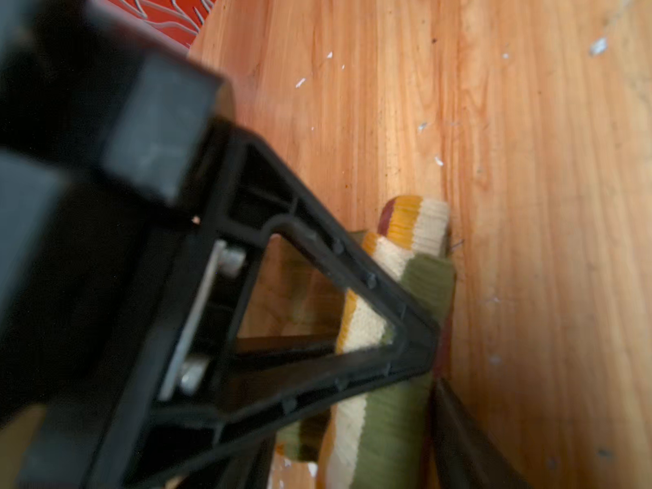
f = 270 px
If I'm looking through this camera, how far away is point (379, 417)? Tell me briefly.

About 8cm from the camera.

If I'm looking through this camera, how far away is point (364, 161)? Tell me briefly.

About 14cm from the camera.

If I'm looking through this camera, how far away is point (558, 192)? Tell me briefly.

About 8cm from the camera.

